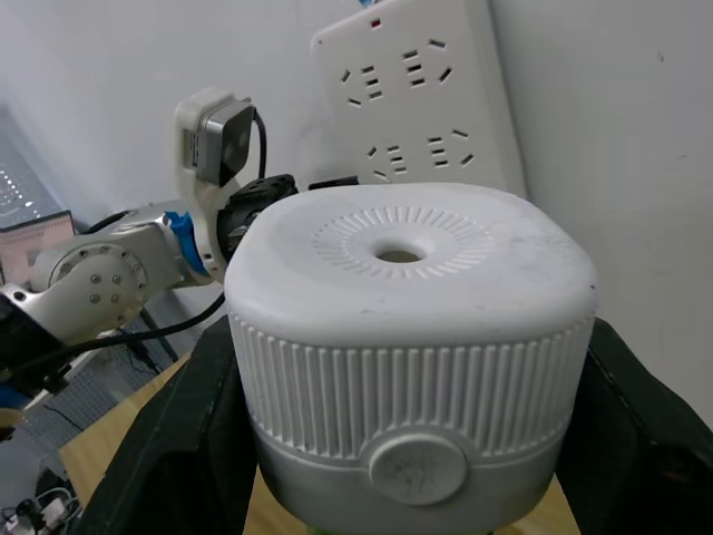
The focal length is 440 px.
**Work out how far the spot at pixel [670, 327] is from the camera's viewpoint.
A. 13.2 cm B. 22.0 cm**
B. 22.0 cm

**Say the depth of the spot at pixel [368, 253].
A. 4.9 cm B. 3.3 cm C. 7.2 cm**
C. 7.2 cm

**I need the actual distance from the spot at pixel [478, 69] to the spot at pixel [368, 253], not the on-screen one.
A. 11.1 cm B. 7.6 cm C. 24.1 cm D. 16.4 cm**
D. 16.4 cm

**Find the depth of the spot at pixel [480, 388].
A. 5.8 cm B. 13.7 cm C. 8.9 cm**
A. 5.8 cm

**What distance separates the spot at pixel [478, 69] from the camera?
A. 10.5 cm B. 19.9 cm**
B. 19.9 cm

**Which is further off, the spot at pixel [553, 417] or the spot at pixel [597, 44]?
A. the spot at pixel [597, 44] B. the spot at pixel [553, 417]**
A. the spot at pixel [597, 44]

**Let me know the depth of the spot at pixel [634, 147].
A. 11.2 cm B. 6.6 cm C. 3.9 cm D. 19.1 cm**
D. 19.1 cm

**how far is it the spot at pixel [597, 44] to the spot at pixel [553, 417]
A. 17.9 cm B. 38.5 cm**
A. 17.9 cm

